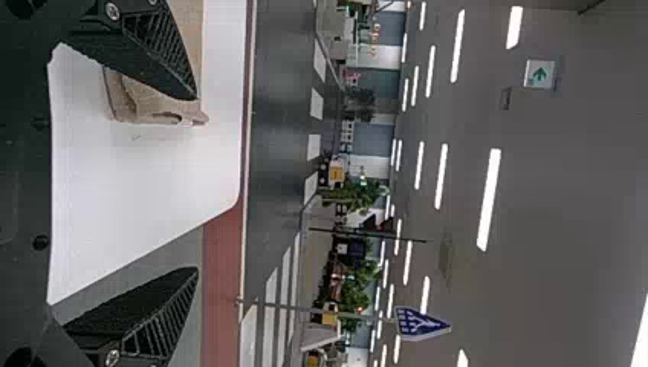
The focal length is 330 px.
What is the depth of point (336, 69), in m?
10.905
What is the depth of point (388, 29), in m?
13.409
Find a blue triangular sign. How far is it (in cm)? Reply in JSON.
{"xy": [419, 326], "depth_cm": 293.7}
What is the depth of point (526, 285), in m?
3.076
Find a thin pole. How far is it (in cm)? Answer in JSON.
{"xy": [367, 317], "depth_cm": 310.1}
